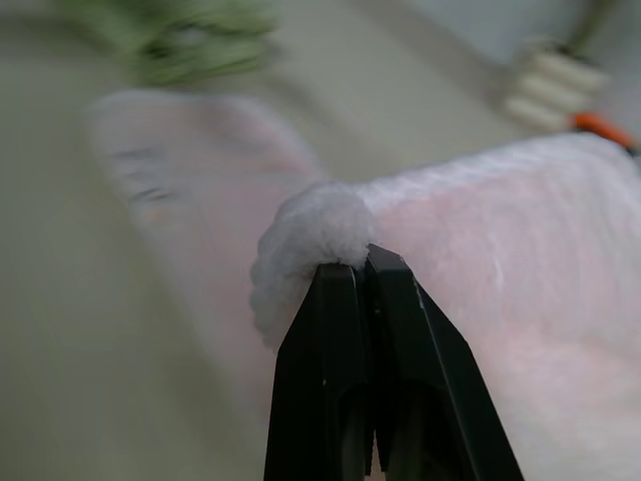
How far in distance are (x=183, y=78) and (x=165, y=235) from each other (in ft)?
0.55

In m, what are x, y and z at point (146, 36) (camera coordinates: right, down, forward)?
(-0.116, -0.141, 0.267)

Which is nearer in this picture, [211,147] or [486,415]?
[486,415]

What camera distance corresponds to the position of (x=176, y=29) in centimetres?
28.1

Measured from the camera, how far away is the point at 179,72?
299 mm

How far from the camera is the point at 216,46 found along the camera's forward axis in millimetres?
321

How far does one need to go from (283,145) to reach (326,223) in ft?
0.72

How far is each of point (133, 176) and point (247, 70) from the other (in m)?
0.19

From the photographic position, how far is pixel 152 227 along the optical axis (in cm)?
19.9

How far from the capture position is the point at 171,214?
0.21 m

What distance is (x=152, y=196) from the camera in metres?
0.21

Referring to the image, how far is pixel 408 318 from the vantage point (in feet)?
0.21

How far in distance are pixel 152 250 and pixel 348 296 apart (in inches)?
5.81

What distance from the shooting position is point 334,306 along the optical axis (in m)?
0.07

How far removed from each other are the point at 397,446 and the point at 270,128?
0.27 metres

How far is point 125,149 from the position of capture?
0.23 metres

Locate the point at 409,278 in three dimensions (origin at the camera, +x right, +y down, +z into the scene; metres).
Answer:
(0.017, 0.007, 0.073)

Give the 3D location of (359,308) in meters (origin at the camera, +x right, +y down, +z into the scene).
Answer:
(0.008, 0.013, 0.075)

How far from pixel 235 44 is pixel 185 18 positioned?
0.201ft

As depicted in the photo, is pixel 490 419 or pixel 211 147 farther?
pixel 211 147
